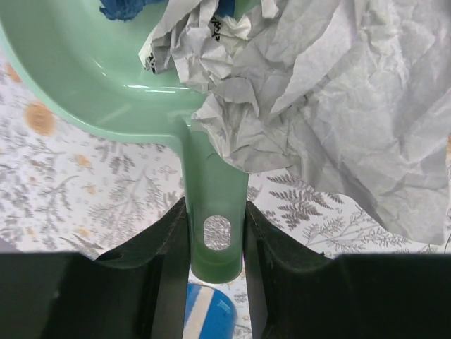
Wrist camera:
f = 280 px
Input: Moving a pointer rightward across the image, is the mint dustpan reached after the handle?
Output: no
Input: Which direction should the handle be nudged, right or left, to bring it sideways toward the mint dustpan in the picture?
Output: left
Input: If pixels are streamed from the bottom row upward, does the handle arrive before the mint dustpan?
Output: yes
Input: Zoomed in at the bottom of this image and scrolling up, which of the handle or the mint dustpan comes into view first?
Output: the handle
